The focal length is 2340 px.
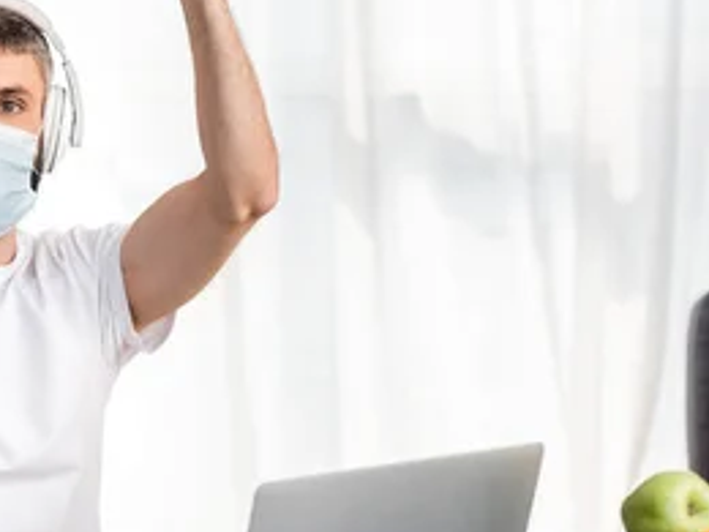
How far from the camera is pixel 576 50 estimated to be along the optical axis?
4502mm

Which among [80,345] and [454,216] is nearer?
[80,345]

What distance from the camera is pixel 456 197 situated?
4.52 m

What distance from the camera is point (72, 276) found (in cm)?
241

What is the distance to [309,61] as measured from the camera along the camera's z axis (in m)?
4.47

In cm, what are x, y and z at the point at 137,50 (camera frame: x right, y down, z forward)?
(-41, -41, 443)

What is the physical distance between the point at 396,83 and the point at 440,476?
276 cm

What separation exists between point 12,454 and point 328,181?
2.23 m

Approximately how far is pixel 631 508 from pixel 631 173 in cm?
286

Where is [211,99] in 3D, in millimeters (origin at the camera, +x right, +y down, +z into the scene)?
(-141, -164, 2307)

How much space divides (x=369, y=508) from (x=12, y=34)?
33.5 inches

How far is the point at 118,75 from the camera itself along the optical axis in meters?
4.43

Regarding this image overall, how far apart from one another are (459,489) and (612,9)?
281 centimetres

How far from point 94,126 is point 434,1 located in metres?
0.70

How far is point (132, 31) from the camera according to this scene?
4.42 meters

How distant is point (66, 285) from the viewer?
2.40 m

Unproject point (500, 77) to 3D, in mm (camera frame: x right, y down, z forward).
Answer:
(280, -362, 4501)

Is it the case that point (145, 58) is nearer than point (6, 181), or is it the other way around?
point (6, 181)

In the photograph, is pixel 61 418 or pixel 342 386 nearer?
pixel 61 418

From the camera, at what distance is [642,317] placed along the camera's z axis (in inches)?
180

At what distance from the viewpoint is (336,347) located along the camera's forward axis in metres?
4.51
